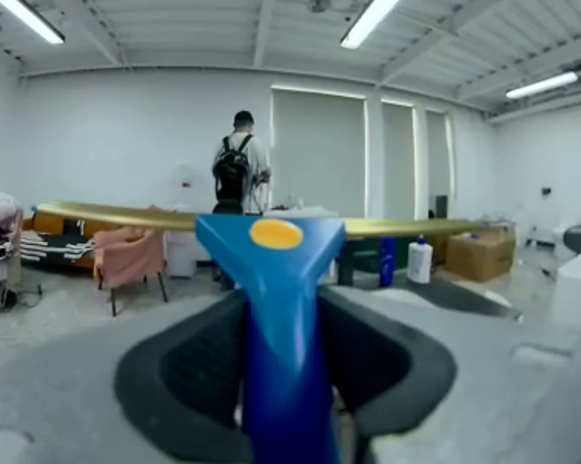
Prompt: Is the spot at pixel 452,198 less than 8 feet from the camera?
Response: No.

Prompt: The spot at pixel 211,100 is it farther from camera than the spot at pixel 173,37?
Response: Yes.

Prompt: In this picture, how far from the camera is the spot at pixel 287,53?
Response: 7.6 feet.

